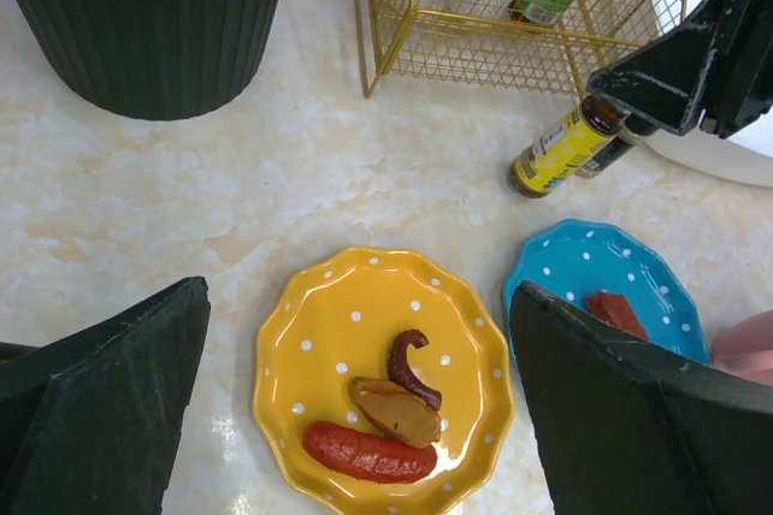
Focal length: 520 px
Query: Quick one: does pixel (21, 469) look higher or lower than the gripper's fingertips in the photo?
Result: Lower
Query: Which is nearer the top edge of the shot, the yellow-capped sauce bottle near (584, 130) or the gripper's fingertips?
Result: The yellow-capped sauce bottle near (584, 130)
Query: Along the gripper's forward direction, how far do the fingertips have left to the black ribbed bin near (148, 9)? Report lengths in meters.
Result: Roughly 0.215 meters
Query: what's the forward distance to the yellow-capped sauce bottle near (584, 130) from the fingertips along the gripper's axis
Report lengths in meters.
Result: Roughly 0.234 meters
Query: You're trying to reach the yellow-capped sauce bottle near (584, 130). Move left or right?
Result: Right
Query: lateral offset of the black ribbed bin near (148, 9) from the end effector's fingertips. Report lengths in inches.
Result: Left: 4.8 inches
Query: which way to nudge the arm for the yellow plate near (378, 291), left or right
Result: Right
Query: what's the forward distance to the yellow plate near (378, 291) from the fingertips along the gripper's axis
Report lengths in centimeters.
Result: Roughly 14.4 centimeters
